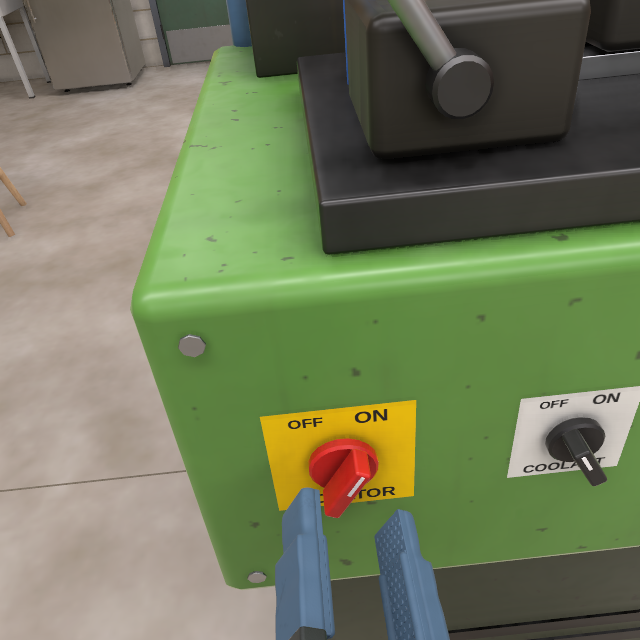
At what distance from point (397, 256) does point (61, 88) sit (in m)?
4.507

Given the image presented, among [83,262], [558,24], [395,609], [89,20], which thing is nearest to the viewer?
[558,24]

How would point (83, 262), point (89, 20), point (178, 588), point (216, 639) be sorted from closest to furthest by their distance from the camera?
point (216, 639) → point (178, 588) → point (83, 262) → point (89, 20)

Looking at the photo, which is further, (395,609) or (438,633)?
(395,609)

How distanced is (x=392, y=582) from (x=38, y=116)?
4165 mm

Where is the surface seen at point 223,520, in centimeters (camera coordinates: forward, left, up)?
(38.0, 6.3, -13.2)

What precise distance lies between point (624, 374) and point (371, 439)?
0.147 metres

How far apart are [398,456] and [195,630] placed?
88.8cm

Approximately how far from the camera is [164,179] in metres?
2.732

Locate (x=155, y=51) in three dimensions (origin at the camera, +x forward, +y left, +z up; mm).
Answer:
(4504, 1281, 2090)

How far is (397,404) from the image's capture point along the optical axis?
0.325 m

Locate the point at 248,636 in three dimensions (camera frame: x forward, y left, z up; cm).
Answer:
(103.2, 12.8, -56.4)

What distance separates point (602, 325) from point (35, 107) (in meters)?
4.406

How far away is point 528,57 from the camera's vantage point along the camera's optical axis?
271 mm

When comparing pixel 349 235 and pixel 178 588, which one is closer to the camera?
pixel 349 235

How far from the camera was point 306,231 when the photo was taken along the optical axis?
0.312m

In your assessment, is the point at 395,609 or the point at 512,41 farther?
the point at 395,609

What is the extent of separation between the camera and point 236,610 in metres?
1.071

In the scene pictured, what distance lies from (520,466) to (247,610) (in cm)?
87.1

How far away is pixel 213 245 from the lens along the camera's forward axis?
0.308 m

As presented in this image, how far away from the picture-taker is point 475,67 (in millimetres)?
253

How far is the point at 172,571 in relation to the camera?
3.751 feet

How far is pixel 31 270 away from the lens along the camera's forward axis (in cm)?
214.6
